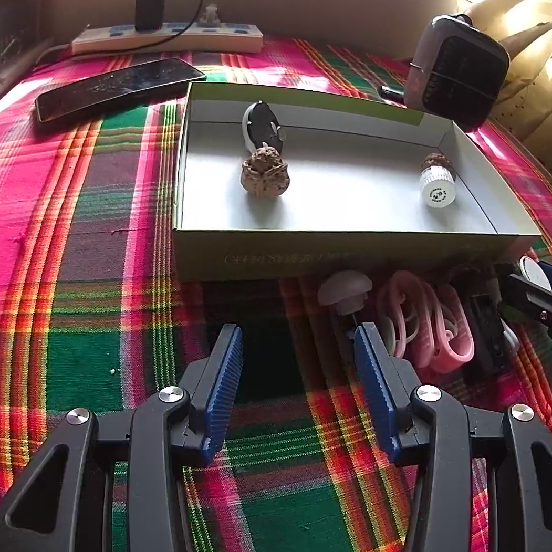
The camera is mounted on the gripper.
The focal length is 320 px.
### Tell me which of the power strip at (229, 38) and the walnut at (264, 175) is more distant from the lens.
the power strip

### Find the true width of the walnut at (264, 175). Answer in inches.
1.0 inches

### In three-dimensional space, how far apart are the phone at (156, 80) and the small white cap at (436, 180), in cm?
25.2 centimeters

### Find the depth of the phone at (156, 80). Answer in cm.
24.6 centimeters

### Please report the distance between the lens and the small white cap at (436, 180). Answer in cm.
21.1 centimeters

